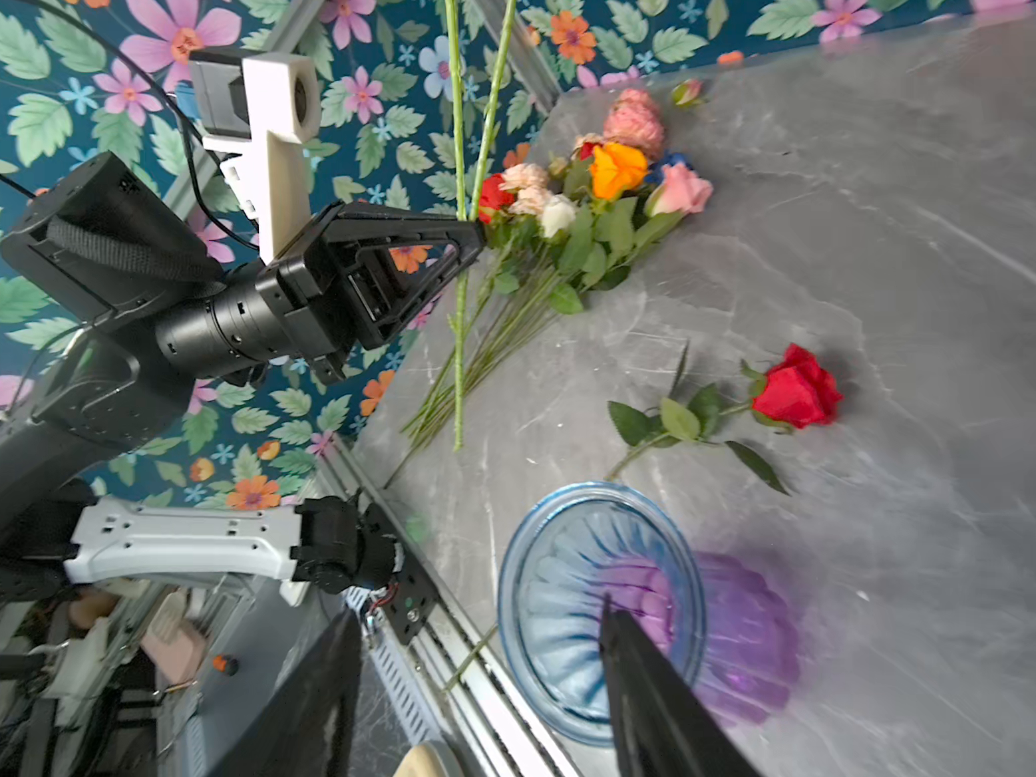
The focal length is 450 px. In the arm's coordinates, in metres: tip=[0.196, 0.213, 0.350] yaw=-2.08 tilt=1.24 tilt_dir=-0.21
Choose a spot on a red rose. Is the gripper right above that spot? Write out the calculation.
Red rose: pixel (798, 390)
Where the gripper would land: (684, 679)
Offset right in the picture ≈ 0.077 m
Offset up in the picture ≈ 0.179 m
Picture right, in the arm's axes = (cos(yaw), sin(yaw)) = (cos(-2.08), sin(-2.08)) = (-0.487, -0.873)
Picture up, in the arm's axes = (-sin(yaw), cos(yaw)) = (0.873, -0.487)
Move = offset right × picture right + offset up × picture up = 0.077 × (-0.487, -0.873) + 0.179 × (0.873, -0.487) = (0.119, -0.154) m
Target = tip + move = (0.196, 0.213) + (0.119, -0.154) = (0.315, 0.059) m
Distance to move = √(0.119² + (-0.154)²) = 0.195 m
Lined up (within 0.02 m)? 0.195 ≥ 0.02, so no
